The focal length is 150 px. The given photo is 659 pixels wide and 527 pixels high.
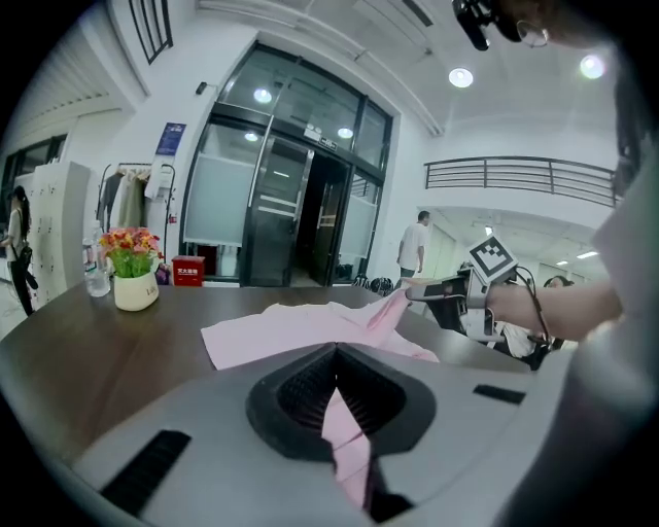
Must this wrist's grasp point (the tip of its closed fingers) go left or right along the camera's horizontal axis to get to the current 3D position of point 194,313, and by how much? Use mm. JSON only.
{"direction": "left", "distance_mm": 341}

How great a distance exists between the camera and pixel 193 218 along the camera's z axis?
1724mm

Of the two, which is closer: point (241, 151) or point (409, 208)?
point (241, 151)

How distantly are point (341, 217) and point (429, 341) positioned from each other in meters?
2.763

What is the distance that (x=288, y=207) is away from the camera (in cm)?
238.4

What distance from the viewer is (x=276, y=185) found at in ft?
7.211

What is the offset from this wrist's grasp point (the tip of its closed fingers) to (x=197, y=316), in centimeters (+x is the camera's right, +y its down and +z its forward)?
(-32.3, 6.7, 17.6)

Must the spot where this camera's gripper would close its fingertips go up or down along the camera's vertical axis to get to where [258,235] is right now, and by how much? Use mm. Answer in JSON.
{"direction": "up", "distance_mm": 515}

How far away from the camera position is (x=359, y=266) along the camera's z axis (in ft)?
12.160

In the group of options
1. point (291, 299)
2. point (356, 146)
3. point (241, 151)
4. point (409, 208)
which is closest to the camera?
point (291, 299)

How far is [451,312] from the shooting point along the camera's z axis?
232 mm

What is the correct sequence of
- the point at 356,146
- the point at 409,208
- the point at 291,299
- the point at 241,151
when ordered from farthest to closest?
the point at 409,208 → the point at 356,146 → the point at 241,151 → the point at 291,299

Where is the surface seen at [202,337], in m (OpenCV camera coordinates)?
(-0.254, 0.141, 0.235)

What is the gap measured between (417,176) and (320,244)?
3.093m

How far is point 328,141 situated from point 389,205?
177.8cm

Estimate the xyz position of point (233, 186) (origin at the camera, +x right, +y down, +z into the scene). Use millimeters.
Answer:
(-1449, -1144, 1908)

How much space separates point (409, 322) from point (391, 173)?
11.772 feet

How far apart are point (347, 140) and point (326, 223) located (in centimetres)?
181.4

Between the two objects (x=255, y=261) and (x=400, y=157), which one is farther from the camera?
(x=400, y=157)

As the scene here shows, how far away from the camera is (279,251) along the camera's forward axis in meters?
2.490

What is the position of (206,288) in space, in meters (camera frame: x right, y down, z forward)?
(-0.410, 0.077, 0.423)

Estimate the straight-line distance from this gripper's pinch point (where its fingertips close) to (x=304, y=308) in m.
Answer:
0.357

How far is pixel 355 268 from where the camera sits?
11.986 ft

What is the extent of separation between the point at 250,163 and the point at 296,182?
0.772 meters

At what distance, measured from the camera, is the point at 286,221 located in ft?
7.952

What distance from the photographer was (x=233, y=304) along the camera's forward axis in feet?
1.279

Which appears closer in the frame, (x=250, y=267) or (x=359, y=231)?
(x=250, y=267)
